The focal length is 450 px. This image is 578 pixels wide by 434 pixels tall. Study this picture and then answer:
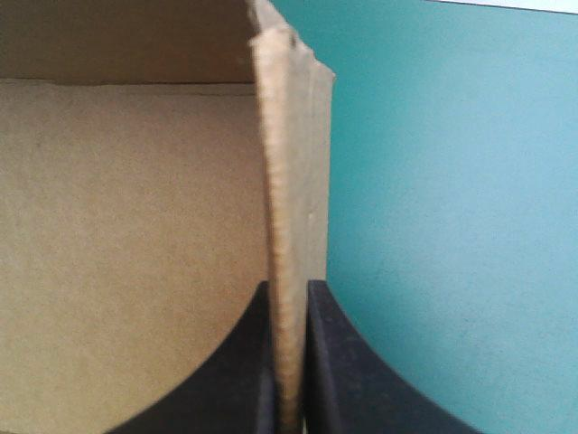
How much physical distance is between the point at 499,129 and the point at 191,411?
41.8 cm

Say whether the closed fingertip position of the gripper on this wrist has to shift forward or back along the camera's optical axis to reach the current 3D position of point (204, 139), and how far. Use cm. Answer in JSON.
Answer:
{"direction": "forward", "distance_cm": 7.2}

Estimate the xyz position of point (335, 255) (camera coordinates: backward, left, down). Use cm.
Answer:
(-41.8, -4.4, 5.6)

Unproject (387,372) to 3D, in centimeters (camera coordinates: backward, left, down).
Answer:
(-7.7, -1.7, 3.0)

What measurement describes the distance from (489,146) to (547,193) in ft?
0.204

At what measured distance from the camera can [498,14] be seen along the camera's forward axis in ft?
1.489

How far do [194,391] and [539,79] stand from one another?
0.450m

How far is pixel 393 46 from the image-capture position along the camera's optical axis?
477 millimetres

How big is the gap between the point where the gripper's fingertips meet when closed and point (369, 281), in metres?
0.292

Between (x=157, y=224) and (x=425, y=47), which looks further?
(x=425, y=47)

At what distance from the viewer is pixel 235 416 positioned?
6.2 centimetres

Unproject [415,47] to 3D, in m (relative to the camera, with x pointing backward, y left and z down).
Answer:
(-0.469, -0.133, -0.155)

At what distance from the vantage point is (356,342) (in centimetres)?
8.7

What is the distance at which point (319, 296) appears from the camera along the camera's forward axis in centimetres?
10.8

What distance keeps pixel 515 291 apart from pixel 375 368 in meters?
0.336

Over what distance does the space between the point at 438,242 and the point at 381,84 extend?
0.576 ft

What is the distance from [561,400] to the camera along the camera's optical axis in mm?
332

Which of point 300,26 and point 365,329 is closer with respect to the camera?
point 365,329

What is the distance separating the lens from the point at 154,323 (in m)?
0.203

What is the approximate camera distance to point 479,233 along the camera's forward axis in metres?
0.388

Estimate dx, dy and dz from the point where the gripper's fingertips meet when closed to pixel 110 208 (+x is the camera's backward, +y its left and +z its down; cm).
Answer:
(-7.8, 8.1, -2.7)

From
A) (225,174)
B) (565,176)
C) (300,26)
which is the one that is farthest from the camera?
(300,26)

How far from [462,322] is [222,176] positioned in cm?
26.9

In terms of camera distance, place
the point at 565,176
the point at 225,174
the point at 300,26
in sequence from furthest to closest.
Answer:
the point at 300,26 → the point at 565,176 → the point at 225,174

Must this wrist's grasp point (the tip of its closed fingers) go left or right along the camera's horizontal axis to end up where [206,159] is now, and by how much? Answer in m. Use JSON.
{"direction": "left", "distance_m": 0.037}

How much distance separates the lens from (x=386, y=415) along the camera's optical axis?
6.3 cm

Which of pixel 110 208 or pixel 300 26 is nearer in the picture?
pixel 110 208
